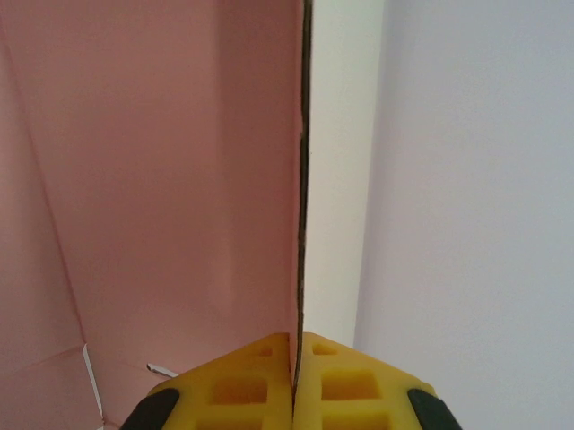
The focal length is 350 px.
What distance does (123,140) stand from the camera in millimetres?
94

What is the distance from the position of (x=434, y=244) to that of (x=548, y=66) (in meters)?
0.247

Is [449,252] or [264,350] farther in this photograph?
[449,252]

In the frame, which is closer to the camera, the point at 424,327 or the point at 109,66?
the point at 109,66

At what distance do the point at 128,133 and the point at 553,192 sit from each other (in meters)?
0.468

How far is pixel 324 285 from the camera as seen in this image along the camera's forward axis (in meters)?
0.400

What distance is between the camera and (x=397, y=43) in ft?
1.519

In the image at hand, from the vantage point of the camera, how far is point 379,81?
470 mm

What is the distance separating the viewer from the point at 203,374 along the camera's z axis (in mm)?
68

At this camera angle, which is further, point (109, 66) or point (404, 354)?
point (404, 354)

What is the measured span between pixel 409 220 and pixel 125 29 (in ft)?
1.572

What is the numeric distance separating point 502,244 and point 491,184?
0.079m

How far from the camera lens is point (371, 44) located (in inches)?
16.08

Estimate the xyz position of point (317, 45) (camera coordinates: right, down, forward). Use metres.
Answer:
(0.025, -0.148, 0.304)

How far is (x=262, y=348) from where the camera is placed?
81mm

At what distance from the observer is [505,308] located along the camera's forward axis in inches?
18.02

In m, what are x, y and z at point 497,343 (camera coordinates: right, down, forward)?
(0.283, 0.176, 0.471)
